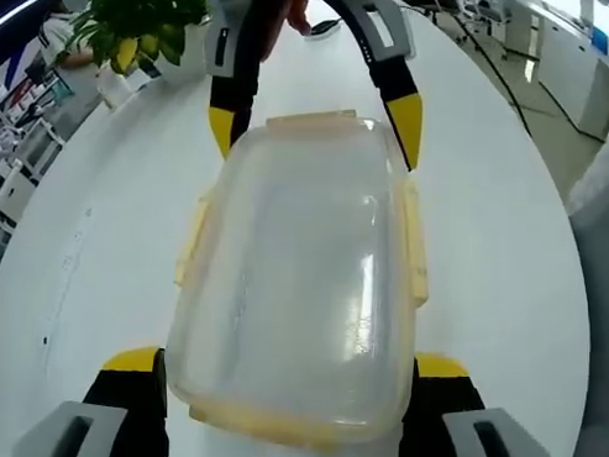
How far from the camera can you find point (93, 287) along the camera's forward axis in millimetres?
222

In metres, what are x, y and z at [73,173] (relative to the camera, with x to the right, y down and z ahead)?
(-0.529, -0.132, 0.416)

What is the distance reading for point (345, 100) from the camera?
29.0cm

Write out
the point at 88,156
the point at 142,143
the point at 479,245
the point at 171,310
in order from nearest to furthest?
the point at 479,245 < the point at 171,310 < the point at 142,143 < the point at 88,156

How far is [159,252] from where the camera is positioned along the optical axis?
225mm

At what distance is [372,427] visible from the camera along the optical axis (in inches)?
2.81

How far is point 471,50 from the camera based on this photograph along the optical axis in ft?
6.196

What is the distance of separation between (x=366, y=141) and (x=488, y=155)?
0.540 ft

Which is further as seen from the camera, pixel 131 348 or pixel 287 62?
pixel 287 62

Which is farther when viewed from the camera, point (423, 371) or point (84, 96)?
point (84, 96)

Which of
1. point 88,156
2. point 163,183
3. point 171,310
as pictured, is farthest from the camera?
point 88,156

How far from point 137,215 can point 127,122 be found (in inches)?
13.67

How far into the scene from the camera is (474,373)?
122 mm

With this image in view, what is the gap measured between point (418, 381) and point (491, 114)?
0.314 metres

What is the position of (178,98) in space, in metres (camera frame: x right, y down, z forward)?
(-0.244, -0.260, 0.426)

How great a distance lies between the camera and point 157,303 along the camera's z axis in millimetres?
196

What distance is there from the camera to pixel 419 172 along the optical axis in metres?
0.212

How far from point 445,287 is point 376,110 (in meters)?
0.206

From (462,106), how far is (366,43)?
0.712 ft

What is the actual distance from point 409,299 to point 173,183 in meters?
0.279

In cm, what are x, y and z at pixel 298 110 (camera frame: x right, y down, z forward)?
(-0.6, -14.4, 29.6)

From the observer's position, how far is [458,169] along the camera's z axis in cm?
20.5

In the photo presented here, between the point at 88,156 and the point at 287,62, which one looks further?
the point at 88,156
